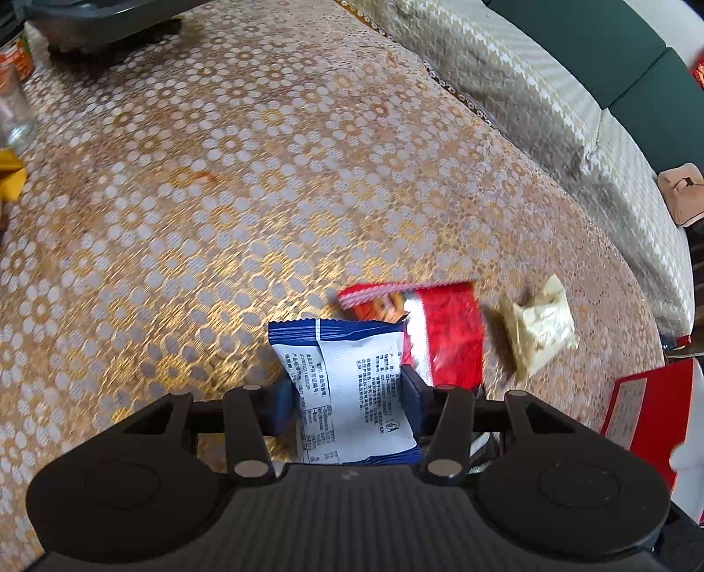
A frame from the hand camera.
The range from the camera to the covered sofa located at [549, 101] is 58.3cm.
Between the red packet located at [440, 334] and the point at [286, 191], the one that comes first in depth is the red packet located at [440, 334].
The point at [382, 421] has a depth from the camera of 13.3cm.
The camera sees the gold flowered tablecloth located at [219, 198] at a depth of 20.2cm.
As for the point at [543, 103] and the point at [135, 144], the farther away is the point at [543, 103].
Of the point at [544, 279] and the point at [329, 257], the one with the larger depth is the point at [544, 279].
